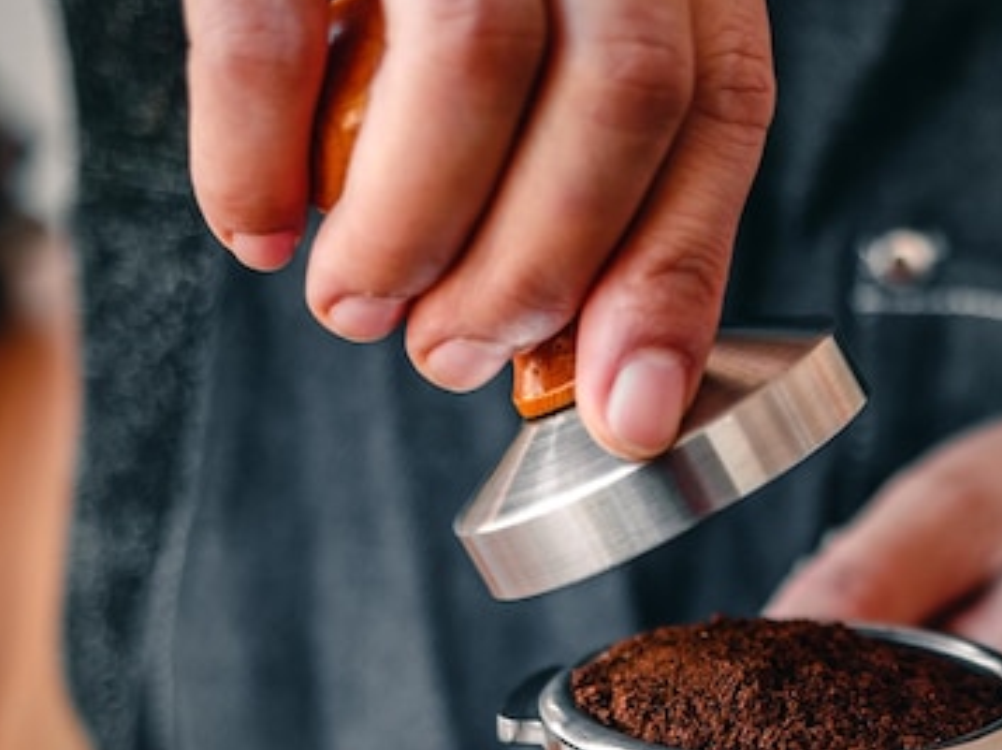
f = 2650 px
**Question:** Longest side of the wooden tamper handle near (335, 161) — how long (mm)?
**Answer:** close to 56 mm

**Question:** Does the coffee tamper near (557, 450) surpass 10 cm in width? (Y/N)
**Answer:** N.

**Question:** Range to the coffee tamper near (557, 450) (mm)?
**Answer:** Maybe 378 mm.

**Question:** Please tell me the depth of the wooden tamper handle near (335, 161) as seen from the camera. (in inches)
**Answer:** Maybe 13.3 in.

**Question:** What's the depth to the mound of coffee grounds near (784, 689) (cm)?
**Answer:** Its depth is about 38.3 cm.

